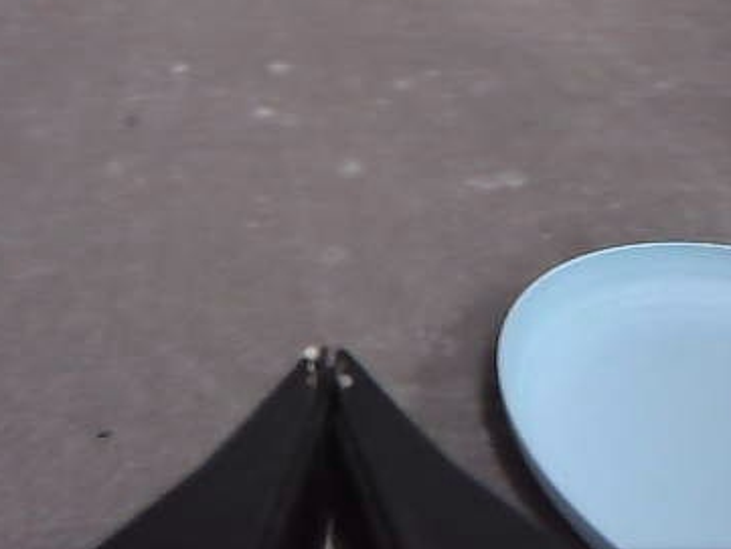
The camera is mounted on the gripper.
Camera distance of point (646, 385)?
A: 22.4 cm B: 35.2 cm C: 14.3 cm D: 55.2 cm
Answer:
B
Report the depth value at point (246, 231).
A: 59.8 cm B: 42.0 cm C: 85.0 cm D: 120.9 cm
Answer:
B
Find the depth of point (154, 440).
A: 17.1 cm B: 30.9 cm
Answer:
B
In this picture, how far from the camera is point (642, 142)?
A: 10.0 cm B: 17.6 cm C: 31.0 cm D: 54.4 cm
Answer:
D
